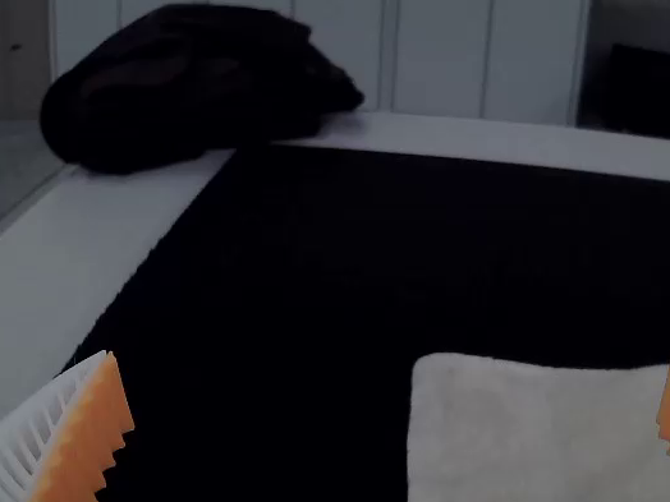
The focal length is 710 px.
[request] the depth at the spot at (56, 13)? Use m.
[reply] 3.653
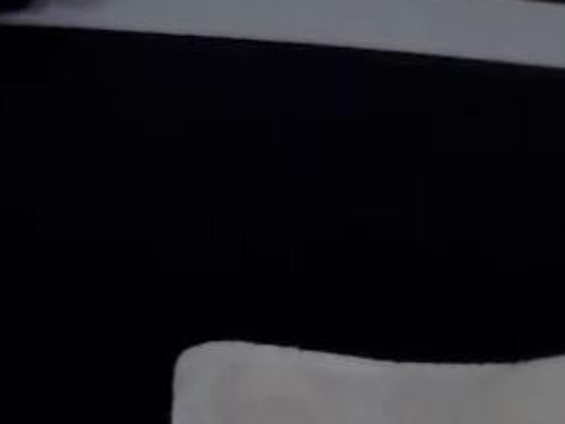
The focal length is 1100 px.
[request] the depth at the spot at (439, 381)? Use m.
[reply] 0.475
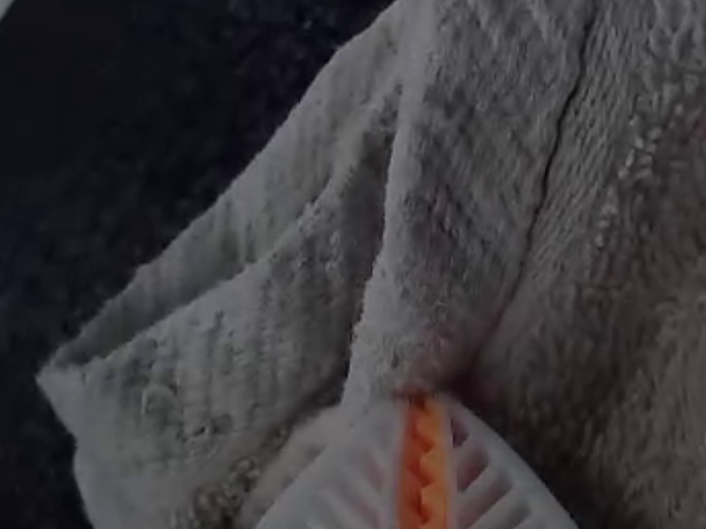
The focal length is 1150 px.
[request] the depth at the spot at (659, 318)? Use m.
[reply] 0.128
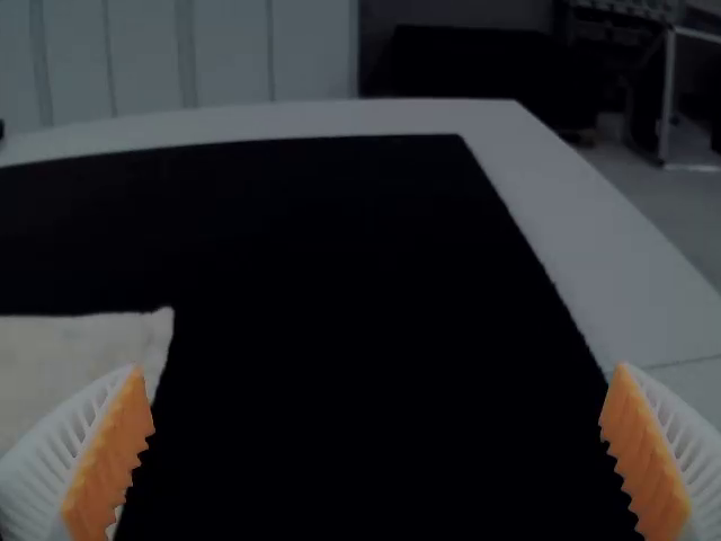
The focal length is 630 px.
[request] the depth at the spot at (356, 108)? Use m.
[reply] 1.054
